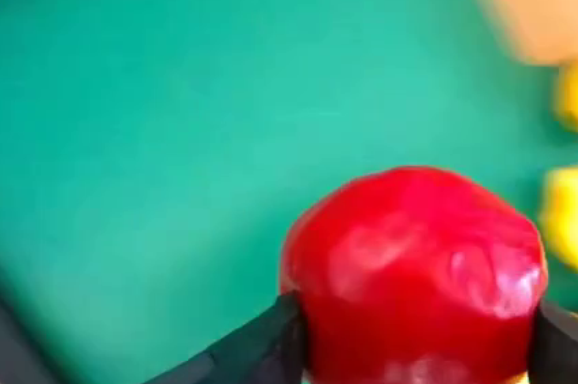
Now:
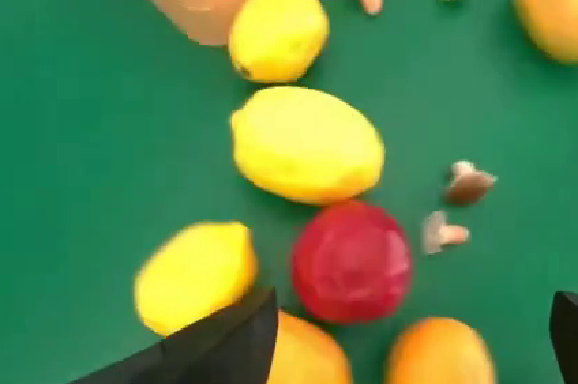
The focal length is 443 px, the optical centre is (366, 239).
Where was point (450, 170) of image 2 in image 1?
out of view
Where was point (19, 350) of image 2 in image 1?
hidden
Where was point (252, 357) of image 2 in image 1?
on the gripper
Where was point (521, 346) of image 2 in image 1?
out of view
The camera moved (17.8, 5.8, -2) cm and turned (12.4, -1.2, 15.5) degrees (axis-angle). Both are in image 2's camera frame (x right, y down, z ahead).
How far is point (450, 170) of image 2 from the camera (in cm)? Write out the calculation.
Same point in image 1: out of view, so can't triangulate
Depth ≈ 30.2 cm
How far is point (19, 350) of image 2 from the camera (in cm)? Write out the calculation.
Same point in image 1: hidden, so can't triangulate
Depth ≈ 23.6 cm
